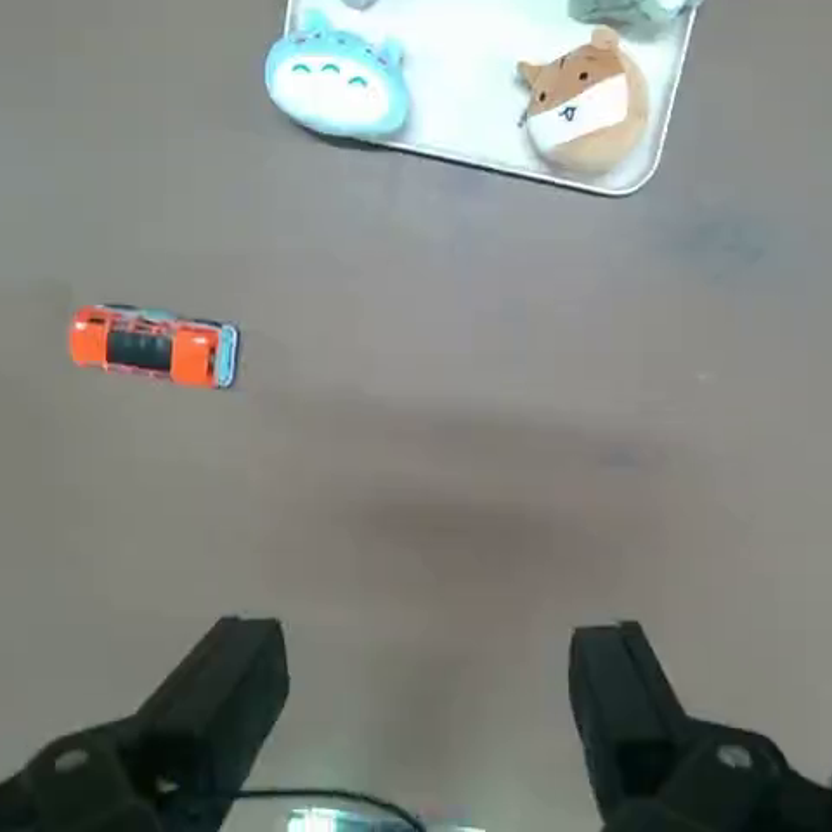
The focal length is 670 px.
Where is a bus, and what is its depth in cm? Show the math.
Position in the image: (153, 344)
Endpoints: (148, 374), (159, 314)
Size in the image = √((159 − 148)² + (374 − 314)²) = 61 px
True size ≈ 5.0 cm
Depth = focal length × true size / size in the image = 670 × 5.0 / 61 = 54.9 cm
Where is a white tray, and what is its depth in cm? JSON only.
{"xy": [489, 123], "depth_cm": 53.4}
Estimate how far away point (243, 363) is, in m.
0.569
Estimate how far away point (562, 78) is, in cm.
48.3
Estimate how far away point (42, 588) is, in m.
0.608
